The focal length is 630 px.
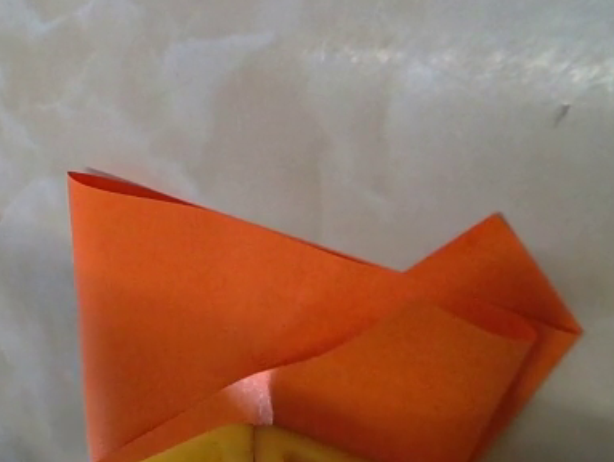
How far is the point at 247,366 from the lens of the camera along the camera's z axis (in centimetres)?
9.0

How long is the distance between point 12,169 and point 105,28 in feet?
0.159

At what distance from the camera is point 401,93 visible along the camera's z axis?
6.6 cm

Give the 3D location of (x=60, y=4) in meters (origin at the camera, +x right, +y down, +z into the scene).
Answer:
(-0.042, -0.038, 0.102)

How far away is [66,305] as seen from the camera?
12.6 centimetres

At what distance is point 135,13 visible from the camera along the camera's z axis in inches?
3.54

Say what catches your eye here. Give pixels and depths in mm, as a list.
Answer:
- thin bright orange paper sheet (286,316): 83 mm

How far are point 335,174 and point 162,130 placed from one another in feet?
0.106

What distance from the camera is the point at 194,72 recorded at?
0.279 feet

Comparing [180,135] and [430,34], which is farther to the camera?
[180,135]

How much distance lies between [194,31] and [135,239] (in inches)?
1.38

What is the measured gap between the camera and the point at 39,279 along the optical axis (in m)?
0.132

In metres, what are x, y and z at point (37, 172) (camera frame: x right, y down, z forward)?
(-0.054, -0.012, 0.121)

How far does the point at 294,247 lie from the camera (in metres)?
0.080

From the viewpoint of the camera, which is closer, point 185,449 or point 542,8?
point 542,8

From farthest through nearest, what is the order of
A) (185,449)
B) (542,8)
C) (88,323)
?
(88,323)
(185,449)
(542,8)

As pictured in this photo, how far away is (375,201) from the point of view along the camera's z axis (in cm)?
7.1

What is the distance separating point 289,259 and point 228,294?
0.013 m
